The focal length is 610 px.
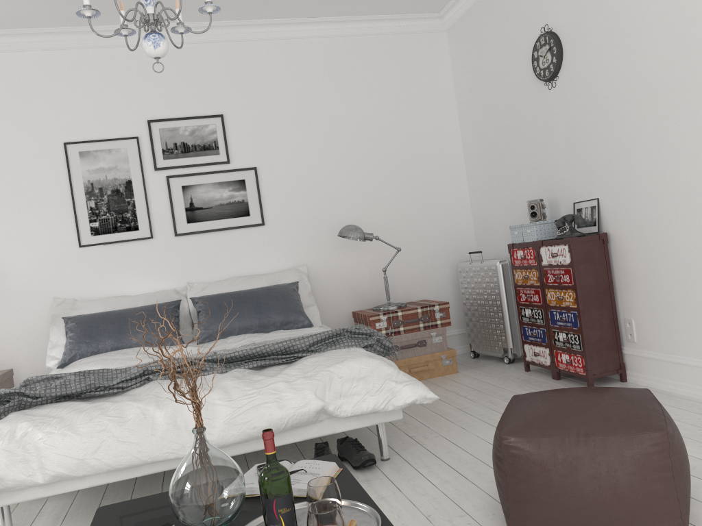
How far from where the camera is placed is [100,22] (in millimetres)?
4610

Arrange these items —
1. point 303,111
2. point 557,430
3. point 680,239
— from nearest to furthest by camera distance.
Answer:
point 557,430 < point 680,239 < point 303,111

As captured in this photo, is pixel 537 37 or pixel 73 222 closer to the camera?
pixel 537 37

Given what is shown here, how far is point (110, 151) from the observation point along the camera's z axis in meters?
4.74

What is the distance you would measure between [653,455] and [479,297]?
123 inches

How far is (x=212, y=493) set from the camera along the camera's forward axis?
1.62m

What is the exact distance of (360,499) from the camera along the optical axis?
5.79 feet

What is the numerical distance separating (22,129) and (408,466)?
380 centimetres

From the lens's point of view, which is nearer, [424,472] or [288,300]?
[424,472]

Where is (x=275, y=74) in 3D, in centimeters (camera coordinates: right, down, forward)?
(-63, -158, 509)

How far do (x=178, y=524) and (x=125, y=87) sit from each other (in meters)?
3.91

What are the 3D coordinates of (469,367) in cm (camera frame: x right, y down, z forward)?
(94, 83, 482)

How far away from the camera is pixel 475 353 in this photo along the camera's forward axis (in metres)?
5.13

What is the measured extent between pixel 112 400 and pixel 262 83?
10.2ft

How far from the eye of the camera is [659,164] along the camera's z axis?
130 inches

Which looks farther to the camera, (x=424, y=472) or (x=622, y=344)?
(x=622, y=344)

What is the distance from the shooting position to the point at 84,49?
4.71m

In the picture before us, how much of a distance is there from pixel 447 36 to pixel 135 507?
15.7ft

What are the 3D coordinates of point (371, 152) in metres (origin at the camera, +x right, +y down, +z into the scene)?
(0.18, -0.96, 5.29)

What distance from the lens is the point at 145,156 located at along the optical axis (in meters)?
4.81

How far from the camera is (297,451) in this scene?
331 cm

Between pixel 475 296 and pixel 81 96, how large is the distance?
11.4 ft

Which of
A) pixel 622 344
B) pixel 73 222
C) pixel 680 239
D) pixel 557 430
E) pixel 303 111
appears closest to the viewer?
pixel 557 430
